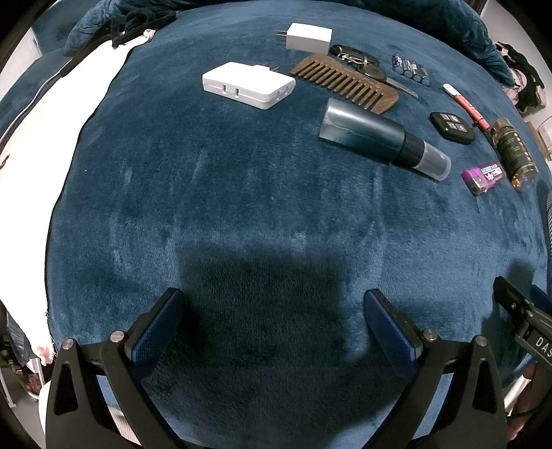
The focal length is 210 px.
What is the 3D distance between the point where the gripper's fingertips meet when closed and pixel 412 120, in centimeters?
17.3

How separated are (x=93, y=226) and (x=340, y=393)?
6.75 inches

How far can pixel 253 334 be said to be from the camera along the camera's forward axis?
8.7 cm

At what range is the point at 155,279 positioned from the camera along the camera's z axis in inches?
3.69

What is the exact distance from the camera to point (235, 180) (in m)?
0.111

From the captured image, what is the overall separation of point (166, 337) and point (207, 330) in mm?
20

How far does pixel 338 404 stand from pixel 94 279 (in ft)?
0.495

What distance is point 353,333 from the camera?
0.285 ft

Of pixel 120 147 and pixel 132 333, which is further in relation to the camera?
pixel 120 147

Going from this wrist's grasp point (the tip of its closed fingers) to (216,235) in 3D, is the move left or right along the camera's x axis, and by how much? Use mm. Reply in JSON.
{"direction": "left", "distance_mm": 28}

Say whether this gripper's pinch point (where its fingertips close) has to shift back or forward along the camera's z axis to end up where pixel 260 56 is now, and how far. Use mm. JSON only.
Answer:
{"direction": "forward", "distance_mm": 30}

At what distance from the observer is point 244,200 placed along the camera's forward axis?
0.352 feet

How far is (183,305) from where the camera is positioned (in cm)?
9.0

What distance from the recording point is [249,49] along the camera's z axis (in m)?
0.169

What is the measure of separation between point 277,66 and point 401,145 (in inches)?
5.29

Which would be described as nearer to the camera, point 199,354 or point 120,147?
point 199,354

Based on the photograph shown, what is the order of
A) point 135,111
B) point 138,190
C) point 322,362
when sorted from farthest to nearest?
point 135,111 → point 138,190 → point 322,362

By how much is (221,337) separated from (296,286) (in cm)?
4.2

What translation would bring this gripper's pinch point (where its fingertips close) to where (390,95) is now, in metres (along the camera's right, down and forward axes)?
(0.099, -0.151, 0.005)

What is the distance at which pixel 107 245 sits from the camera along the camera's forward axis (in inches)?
3.85

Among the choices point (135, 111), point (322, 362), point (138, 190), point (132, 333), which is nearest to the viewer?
point (132, 333)

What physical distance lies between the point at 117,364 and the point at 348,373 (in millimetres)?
96

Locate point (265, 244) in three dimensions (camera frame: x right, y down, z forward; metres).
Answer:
(-0.004, 0.006, 0.100)

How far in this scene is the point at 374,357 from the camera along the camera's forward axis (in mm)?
82

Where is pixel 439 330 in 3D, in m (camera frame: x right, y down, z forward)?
(0.092, 0.056, 0.083)

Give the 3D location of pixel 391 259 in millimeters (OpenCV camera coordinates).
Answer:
(60, 15, 98)

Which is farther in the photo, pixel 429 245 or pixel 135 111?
pixel 135 111
